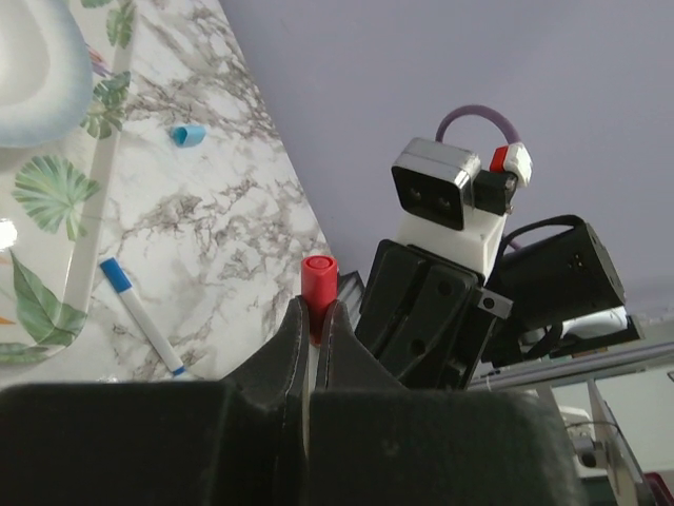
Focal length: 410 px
Which one's nearer, the spot at column 73, row 283 or the spot at column 280, row 168? Answer in a sentence.
Answer:
Comparing the spot at column 73, row 283 with the spot at column 280, row 168, the nearer to the camera is the spot at column 73, row 283.
Which one's nearer, the spot at column 433, row 261 or the spot at column 186, row 66? Answer in a sentence.
Answer:
Comparing the spot at column 433, row 261 with the spot at column 186, row 66, the nearer to the camera is the spot at column 433, row 261.
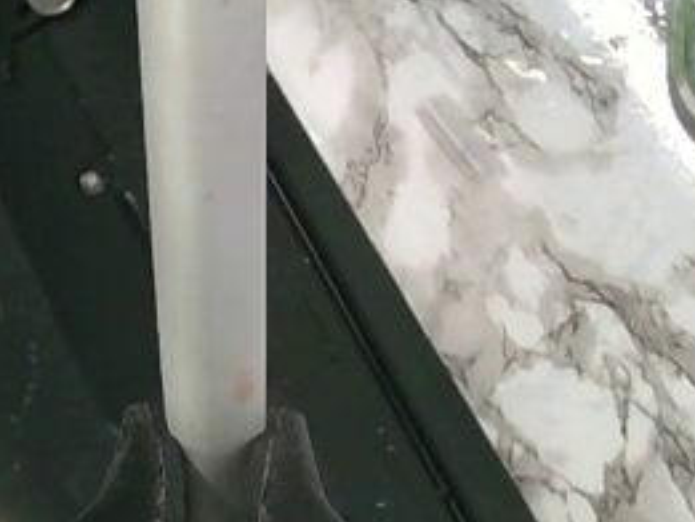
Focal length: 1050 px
Which one's nearer, the spot at column 584, row 483 or the spot at column 209, row 496? Answer in a sentence.
Answer:
Comparing the spot at column 584, row 483 with the spot at column 209, row 496, the nearer to the camera is the spot at column 209, row 496.
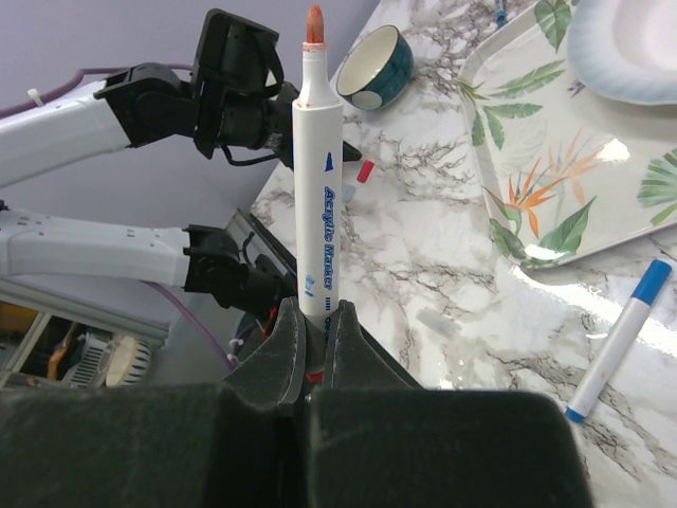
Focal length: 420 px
Which one's nearer, the spot at column 139, row 356 or the spot at column 80, row 74? Answer in a sentence.
Answer:
Comparing the spot at column 139, row 356 with the spot at column 80, row 74, the nearer to the camera is the spot at column 80, row 74.
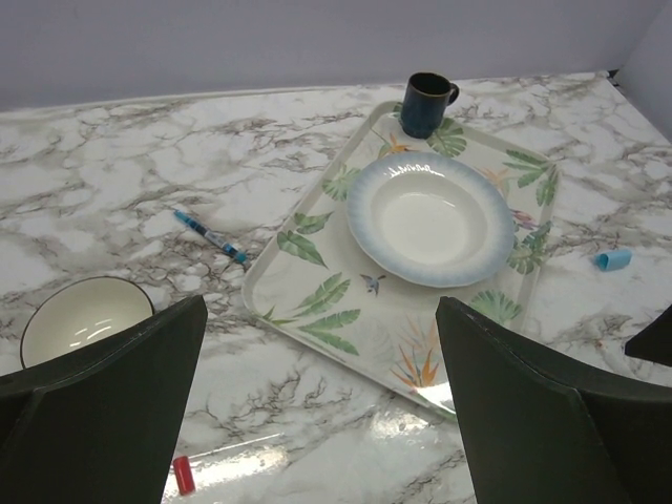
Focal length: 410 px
Which one's nearer, the spot at column 77, row 455 or the spot at column 258, row 475? Answer in a sentence.
Answer:
Comparing the spot at column 77, row 455 with the spot at column 258, row 475, the nearer to the camera is the spot at column 77, row 455.
